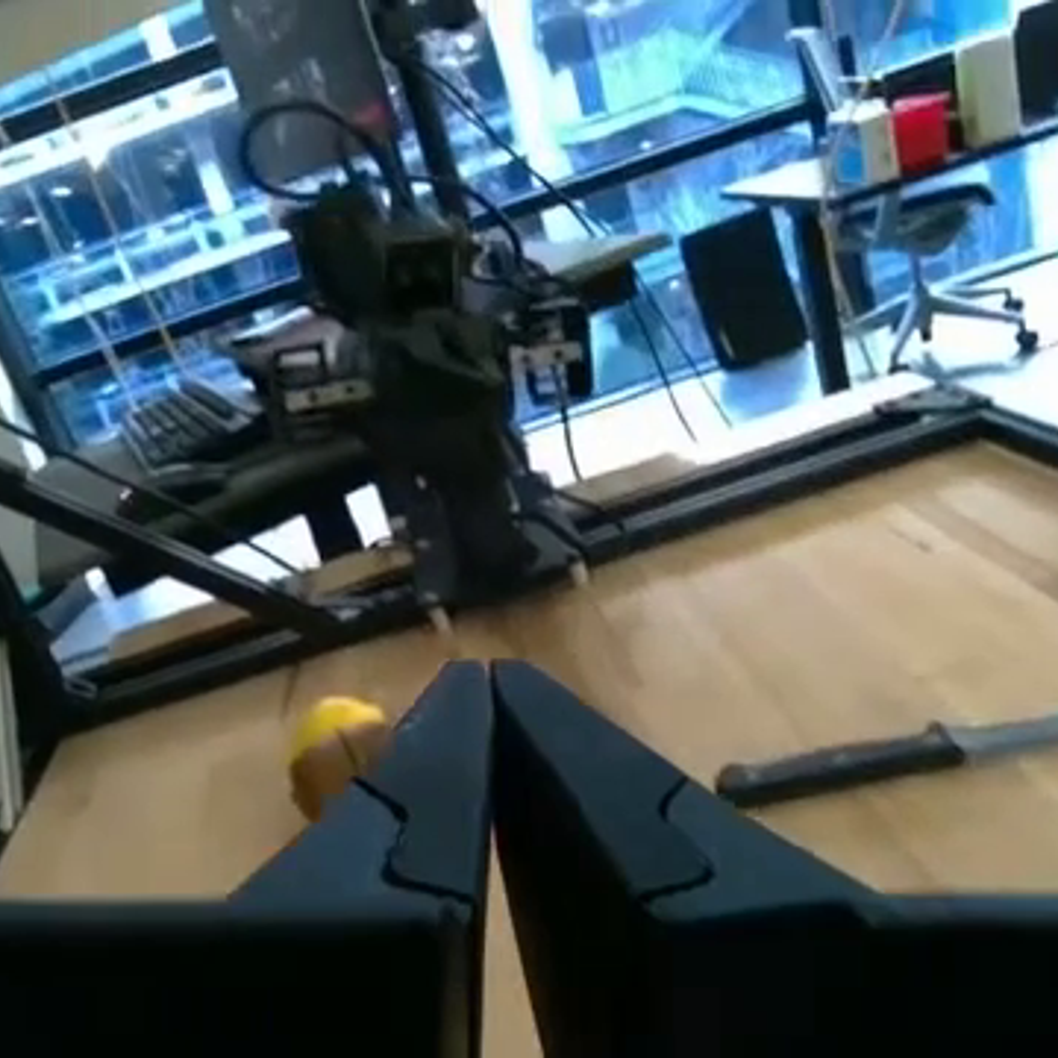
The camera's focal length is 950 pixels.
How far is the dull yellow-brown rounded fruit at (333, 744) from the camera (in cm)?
53.7
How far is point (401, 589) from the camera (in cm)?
71.9
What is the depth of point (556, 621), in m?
0.651
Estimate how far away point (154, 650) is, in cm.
78.1
